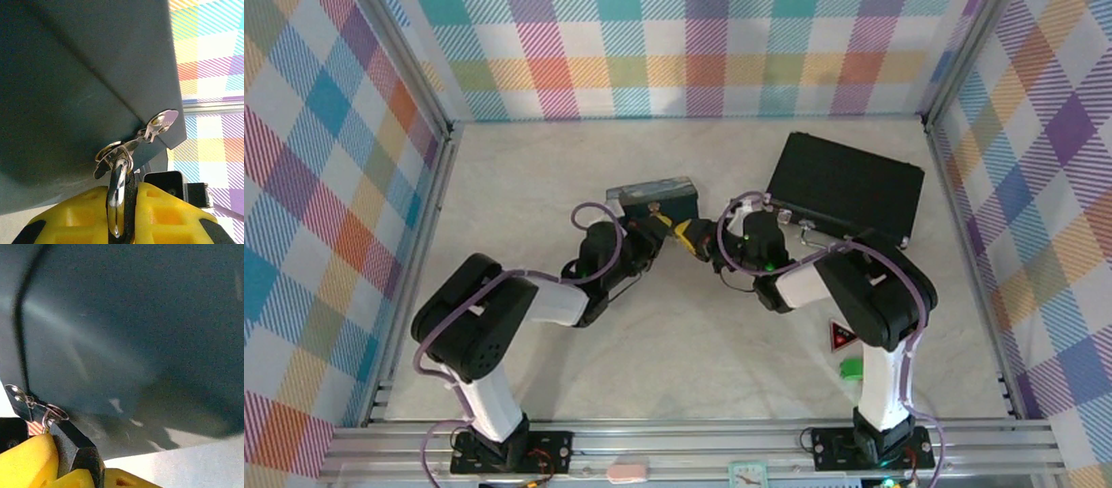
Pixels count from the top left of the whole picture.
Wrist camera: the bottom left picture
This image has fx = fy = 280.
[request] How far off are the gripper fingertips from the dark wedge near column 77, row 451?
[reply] 1.3 centimeters.
